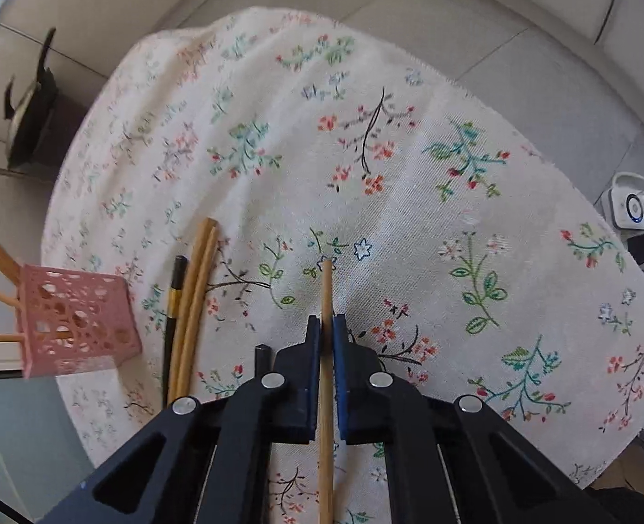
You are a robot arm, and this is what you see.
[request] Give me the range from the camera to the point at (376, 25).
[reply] 423mm
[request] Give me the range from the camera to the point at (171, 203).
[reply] 184mm
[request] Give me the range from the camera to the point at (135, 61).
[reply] 250mm
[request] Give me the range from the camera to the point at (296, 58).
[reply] 156mm
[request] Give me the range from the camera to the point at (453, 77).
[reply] 366mm
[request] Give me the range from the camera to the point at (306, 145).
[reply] 147mm
